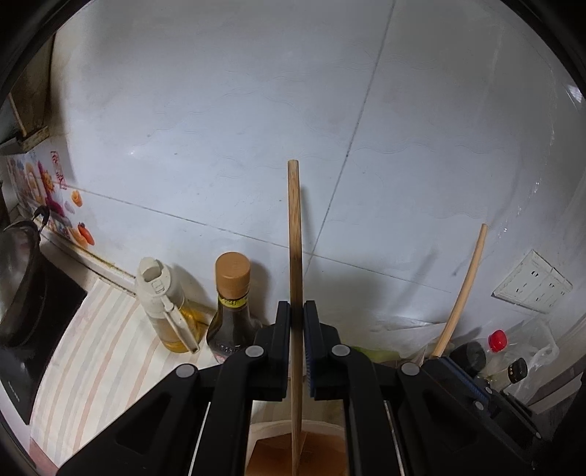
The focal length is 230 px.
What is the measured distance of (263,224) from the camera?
0.216 m

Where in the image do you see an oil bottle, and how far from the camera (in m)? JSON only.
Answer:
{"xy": [169, 311], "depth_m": 0.232}

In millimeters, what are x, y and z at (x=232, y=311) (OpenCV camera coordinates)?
(-65, 66, 221)

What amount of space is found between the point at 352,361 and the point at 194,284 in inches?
11.85

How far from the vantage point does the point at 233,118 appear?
0.149 meters

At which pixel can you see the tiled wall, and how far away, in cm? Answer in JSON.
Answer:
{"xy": [256, 110], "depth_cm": 14.3}

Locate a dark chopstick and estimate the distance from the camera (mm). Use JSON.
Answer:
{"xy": [294, 234], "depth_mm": 130}

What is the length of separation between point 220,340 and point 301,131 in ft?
0.828

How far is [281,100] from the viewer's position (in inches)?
5.34

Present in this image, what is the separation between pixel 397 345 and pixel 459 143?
239 mm

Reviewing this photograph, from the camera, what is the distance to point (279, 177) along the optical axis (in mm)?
180

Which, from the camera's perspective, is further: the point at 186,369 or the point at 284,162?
the point at 284,162

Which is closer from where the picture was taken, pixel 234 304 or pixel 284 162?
pixel 284 162

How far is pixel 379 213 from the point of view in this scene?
0.603ft

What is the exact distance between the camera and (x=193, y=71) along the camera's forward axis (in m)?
0.122

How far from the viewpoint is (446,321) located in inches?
10.81

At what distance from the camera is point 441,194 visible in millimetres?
157

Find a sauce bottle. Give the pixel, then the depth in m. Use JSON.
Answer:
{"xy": [231, 304], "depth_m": 0.212}

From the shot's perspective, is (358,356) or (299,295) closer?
(358,356)

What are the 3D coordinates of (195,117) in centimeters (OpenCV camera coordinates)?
(-8.2, -10.9, 15.1)

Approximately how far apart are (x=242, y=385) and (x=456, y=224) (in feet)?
0.706

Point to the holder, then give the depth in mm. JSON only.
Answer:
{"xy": [264, 430], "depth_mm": 130}
